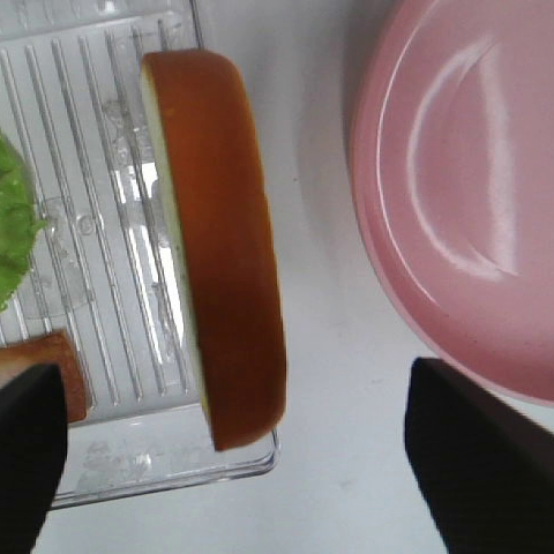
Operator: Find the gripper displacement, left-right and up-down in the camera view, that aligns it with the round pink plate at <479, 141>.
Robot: 0.105 metres to the right, 0.030 metres up
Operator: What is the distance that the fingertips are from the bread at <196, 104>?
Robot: 0.062 metres
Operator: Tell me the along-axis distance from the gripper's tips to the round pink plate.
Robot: 0.138 metres
